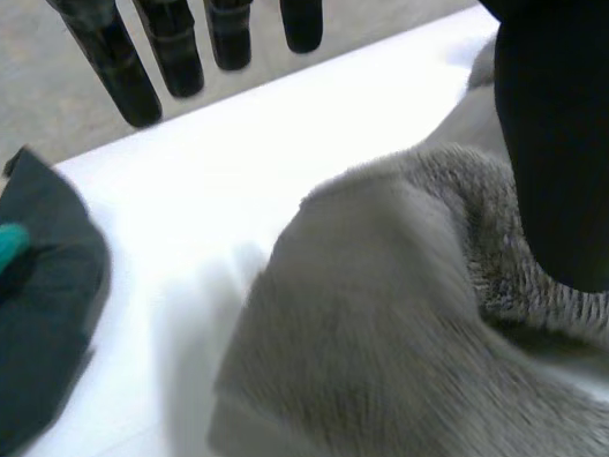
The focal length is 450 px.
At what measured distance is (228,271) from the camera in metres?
0.266

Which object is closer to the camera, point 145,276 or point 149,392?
point 149,392

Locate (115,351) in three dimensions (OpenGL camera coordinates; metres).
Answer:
(-0.095, -0.062, -0.232)

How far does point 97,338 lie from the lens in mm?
244

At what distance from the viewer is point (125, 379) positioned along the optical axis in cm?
21.4

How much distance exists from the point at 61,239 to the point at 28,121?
0.417 m

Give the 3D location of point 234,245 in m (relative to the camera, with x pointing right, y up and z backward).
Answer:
(-0.044, -0.010, -0.290)

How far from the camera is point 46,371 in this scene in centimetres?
20.6

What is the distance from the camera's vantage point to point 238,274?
263mm

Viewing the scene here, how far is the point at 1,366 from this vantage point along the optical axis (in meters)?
0.198

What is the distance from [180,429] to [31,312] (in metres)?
0.101

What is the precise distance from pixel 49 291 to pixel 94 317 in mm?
31

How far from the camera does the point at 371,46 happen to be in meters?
0.704

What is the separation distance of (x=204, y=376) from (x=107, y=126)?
1.771ft

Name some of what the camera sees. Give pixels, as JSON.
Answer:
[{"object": "grey fleece garment", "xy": [407, 320]}]

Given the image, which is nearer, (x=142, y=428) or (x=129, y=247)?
(x=142, y=428)

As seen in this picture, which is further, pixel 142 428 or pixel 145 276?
pixel 145 276

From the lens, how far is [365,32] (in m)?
0.711
